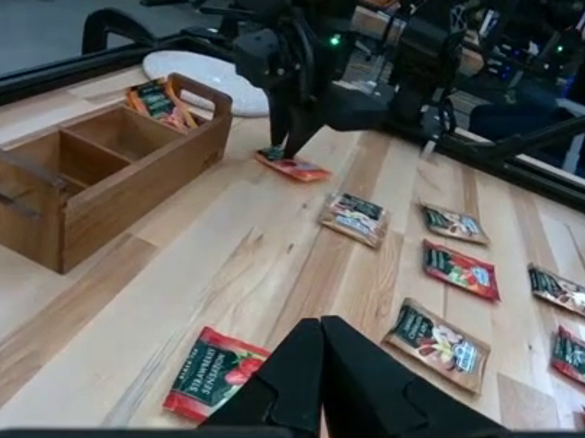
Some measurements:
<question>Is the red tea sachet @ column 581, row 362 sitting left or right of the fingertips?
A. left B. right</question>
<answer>B.</answer>
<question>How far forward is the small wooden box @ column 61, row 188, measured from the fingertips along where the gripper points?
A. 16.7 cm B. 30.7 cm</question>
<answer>A.</answer>
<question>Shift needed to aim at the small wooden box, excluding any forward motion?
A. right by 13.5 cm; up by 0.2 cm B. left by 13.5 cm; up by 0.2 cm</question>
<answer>B.</answer>
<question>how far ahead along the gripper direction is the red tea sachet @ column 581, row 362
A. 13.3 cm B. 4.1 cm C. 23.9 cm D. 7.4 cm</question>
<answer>C.</answer>
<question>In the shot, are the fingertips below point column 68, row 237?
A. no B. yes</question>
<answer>B.</answer>
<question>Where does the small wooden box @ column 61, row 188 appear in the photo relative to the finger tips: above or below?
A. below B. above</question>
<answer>B.</answer>
